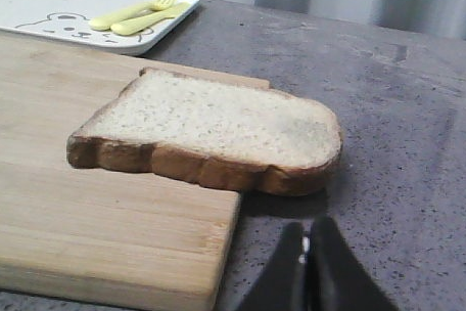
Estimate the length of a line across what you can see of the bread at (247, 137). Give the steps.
True size: about 13.7 cm
Endpoints: (93, 114), (340, 152)
Size in pixels = sqrt((340 - 93)^2 + (152 - 114)^2) = 250 px
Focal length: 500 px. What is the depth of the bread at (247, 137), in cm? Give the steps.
Depth = focal length * true size / size in pixels = 500 * 13.7 / 250 = 27.4 cm
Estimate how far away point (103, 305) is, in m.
0.201
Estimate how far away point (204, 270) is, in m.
0.204
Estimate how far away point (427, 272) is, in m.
0.252
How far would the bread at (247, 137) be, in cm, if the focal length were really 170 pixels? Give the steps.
Depth = focal length * true size / size in pixels = 170 * 13.7 / 250 = 9.3 cm
